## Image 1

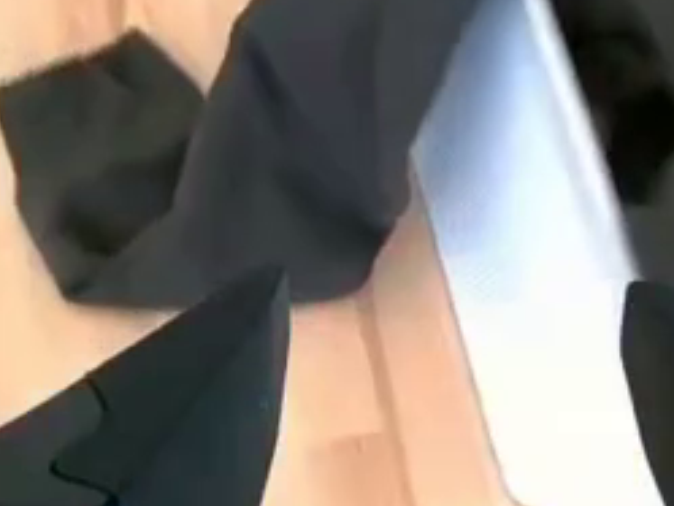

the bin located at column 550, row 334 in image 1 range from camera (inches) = 14.0
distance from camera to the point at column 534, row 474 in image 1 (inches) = 17.5
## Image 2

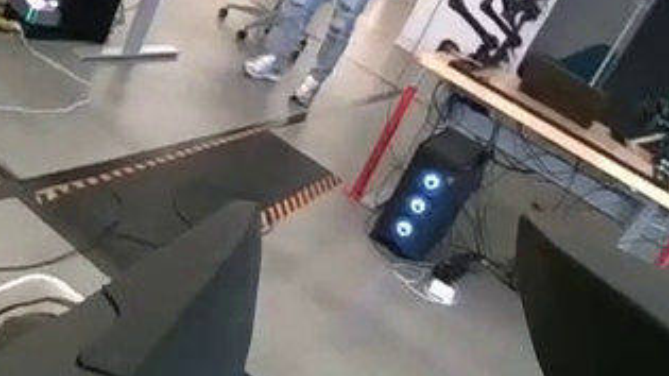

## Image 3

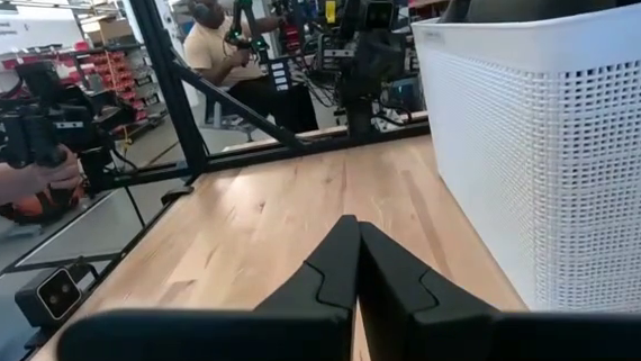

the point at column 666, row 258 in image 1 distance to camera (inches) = 10.6
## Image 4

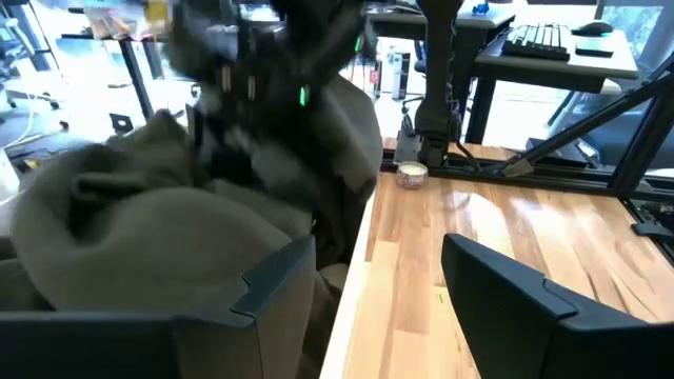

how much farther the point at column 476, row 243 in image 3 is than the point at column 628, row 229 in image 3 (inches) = 6.6
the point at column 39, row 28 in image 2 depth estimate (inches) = 113.1
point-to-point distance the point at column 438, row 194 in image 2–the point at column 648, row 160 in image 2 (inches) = 36.1
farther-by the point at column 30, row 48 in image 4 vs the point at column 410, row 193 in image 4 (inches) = 94.0
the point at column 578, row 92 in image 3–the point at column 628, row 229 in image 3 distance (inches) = 3.8
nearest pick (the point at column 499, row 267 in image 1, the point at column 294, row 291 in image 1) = point at column 499, row 267 in image 1
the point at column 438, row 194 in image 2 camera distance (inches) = 102.2
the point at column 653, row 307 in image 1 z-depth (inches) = 3.9
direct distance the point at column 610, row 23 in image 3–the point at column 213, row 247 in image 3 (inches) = 18.4
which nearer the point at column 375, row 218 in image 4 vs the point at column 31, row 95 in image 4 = point at column 375, row 218 in image 4
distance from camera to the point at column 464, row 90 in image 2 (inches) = 105.8
